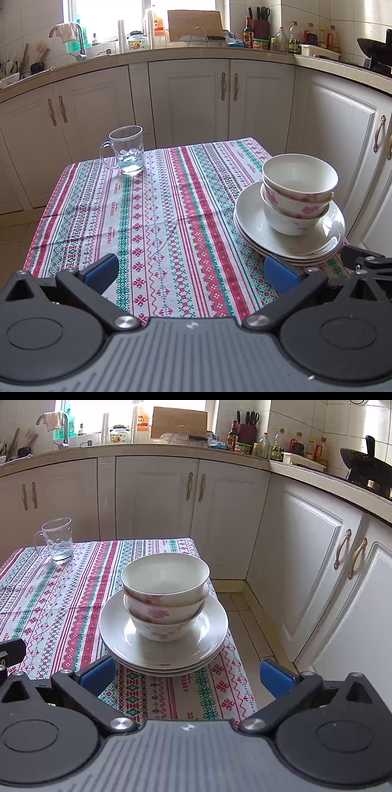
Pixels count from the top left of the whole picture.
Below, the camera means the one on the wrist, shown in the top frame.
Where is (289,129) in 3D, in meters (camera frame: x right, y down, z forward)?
(0.546, -0.391, 1.182)

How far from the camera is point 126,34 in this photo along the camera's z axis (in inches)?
42.19

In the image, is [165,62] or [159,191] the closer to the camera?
[159,191]

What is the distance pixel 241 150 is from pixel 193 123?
55.6 centimetres

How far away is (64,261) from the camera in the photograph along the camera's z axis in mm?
315

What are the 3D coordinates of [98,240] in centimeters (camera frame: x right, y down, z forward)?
(-16.5, 7.5, 35.1)

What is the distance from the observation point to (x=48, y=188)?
1.08 m

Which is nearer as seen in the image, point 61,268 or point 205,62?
point 61,268

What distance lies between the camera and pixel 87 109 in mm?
910

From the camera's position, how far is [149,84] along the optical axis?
918 mm

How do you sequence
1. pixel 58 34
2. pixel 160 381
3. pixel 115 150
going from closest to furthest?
pixel 160 381, pixel 115 150, pixel 58 34

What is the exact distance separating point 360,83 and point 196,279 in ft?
2.84

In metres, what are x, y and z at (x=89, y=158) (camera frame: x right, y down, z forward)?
(-0.545, -0.195, 1.055)

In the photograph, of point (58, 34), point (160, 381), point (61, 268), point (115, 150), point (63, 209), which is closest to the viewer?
point (160, 381)

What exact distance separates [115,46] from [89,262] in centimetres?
134.2

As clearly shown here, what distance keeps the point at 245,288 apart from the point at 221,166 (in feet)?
1.05

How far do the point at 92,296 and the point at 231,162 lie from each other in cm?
49.8

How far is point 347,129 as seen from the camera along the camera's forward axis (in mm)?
739

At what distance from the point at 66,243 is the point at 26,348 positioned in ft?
1.20

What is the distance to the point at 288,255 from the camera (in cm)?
28.5

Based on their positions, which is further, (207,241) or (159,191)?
(159,191)

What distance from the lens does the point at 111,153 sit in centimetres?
106.9

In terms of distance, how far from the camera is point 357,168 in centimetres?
72.9
